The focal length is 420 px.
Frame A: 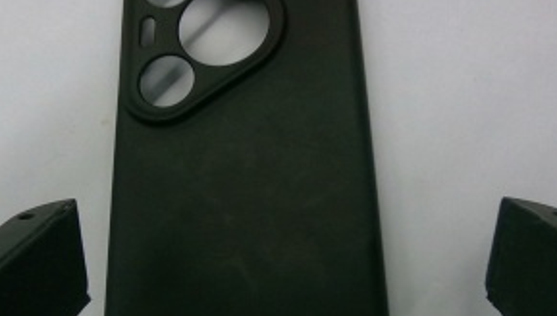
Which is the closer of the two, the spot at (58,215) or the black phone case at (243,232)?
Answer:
The spot at (58,215).
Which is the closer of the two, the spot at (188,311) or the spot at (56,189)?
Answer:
The spot at (188,311).
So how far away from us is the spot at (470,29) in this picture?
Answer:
~144 mm.
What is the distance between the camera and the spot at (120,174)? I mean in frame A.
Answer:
~125 mm.
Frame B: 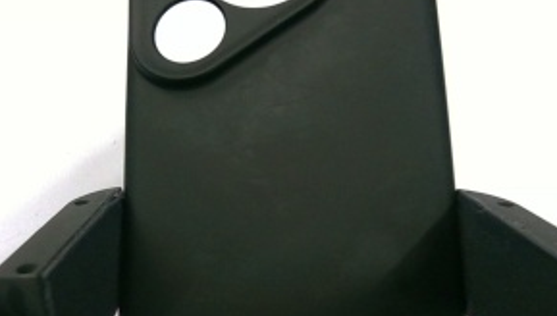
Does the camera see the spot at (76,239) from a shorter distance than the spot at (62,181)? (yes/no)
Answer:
Yes.
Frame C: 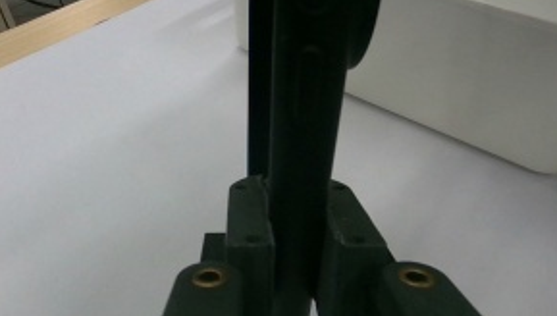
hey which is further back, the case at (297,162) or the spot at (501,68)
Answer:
The spot at (501,68).
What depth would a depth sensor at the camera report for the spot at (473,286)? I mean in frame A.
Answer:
~119 mm.
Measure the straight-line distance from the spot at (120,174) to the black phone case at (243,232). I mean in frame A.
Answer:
~43 mm.
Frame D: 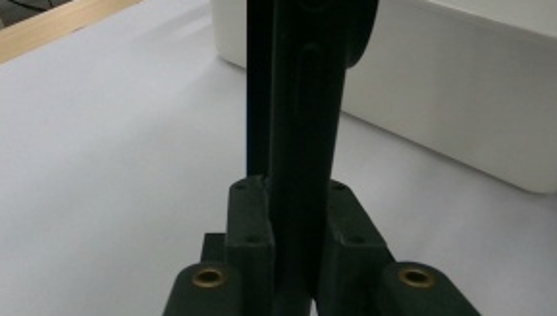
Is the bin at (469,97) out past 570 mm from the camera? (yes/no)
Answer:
No.
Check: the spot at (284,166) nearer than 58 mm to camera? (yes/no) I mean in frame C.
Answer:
No.
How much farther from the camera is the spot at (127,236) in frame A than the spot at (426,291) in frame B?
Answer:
34 mm.
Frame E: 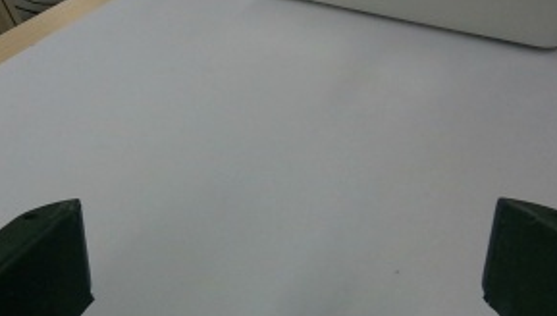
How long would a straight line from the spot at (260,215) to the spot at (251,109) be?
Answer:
~92 mm.
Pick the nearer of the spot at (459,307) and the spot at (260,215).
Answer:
The spot at (459,307).
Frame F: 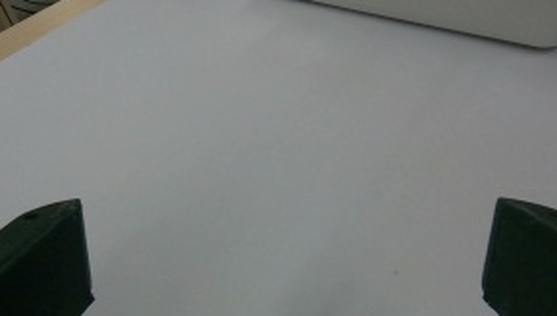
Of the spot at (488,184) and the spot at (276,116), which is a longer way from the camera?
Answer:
The spot at (276,116).
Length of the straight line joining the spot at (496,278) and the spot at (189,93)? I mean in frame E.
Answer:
~253 mm.
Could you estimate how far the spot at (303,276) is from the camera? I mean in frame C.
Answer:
~87 mm.
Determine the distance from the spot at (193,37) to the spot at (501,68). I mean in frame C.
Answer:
~255 mm.
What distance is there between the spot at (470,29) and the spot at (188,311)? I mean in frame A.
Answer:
~126 mm.
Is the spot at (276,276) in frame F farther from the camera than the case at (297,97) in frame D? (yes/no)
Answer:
Yes.
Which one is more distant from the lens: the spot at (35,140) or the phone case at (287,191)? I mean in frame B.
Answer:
The spot at (35,140).
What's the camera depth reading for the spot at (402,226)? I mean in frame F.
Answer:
~218 mm.
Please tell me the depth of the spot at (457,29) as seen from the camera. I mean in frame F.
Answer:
~338 mm.
